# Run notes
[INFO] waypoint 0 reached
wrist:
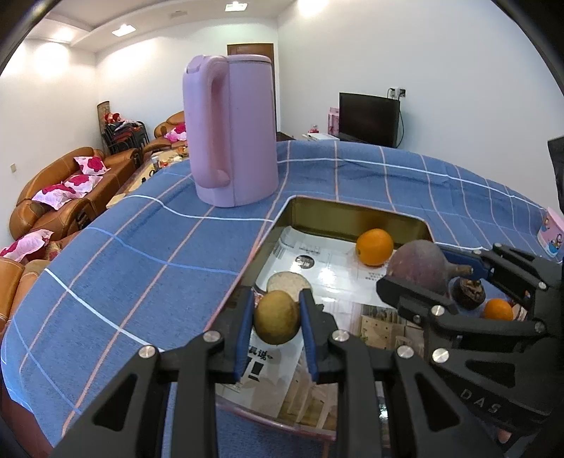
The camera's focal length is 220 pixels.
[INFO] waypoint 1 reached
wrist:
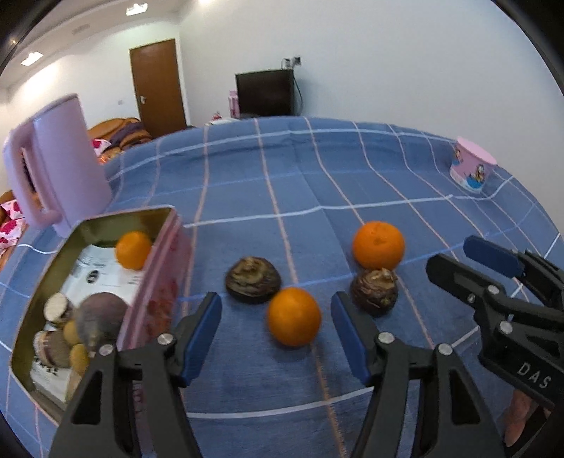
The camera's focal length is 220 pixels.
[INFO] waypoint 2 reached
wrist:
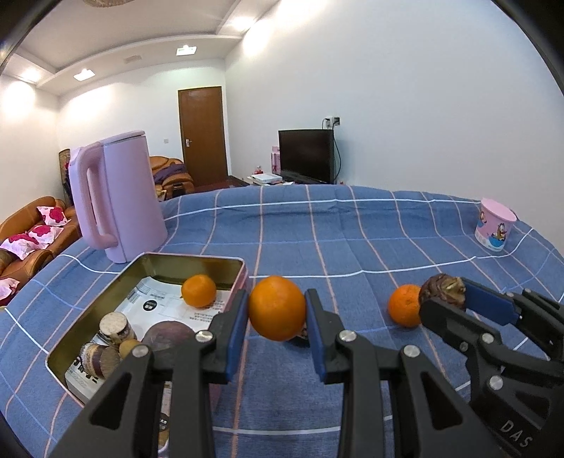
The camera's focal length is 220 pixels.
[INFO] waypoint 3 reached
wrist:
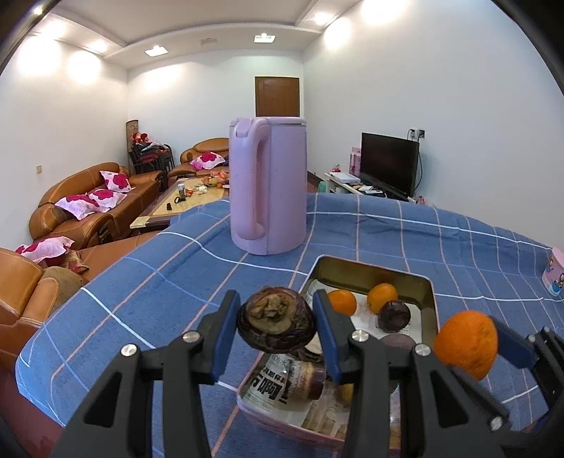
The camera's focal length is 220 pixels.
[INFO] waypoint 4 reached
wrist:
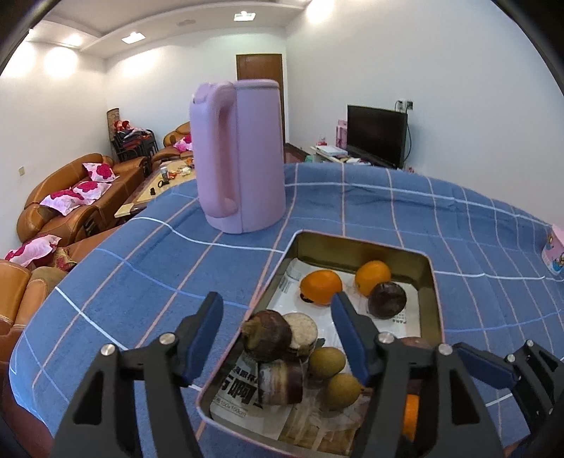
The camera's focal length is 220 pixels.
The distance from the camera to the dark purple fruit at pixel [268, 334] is 0.120 m.
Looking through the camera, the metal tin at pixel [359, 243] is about 0.211 m away.
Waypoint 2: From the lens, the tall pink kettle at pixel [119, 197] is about 0.267 m away.
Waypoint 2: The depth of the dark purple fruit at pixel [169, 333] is 0.134 m.
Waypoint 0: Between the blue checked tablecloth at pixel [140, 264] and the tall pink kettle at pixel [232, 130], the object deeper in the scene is the tall pink kettle.
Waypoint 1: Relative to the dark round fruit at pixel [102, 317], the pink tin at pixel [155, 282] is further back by 0.031 m.
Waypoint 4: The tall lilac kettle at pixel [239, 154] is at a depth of 0.247 m.
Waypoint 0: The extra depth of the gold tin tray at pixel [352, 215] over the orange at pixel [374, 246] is 0.030 m.
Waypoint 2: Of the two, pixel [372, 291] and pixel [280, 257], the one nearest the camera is pixel [372, 291].
